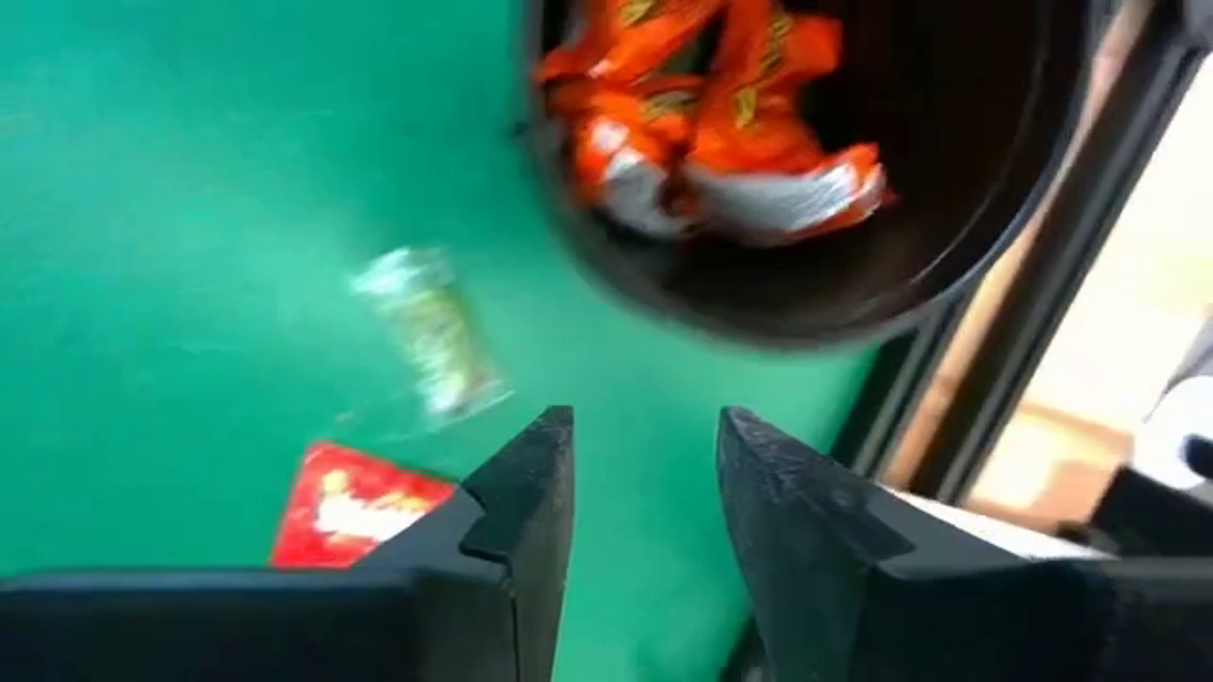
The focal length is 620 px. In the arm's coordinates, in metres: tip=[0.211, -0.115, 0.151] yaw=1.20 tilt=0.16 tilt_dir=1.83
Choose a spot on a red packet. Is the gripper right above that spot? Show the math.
Red packet: pixel (361, 499)
Spot straight below the gripper: (580, 284)
Offset right in the picture ≈ -0.096 m
Offset up in the picture ≈ -0.089 m
Picture right, in the arm's axes = (cos(yaw), sin(yaw)) = (cos(1.20), sin(1.20)) = (0.362, 0.932)
Picture up, in the arm's axes = (-sin(yaw), cos(yaw)) = (-0.932, 0.362)
Move = offset right · picture right + offset up · picture up = -0.096 · (0.362, 0.932) + (-0.089) · (-0.932, 0.362) = (0.048, -0.122) m
Goal = tip + move = (0.211, -0.115) + (0.048, -0.122) = (0.259, -0.237) m
Length of the move = √(0.048² + (-0.122)²) = 0.131 m
Lined up (within 0.02 m)? 0.131 ≥ 0.02, so no
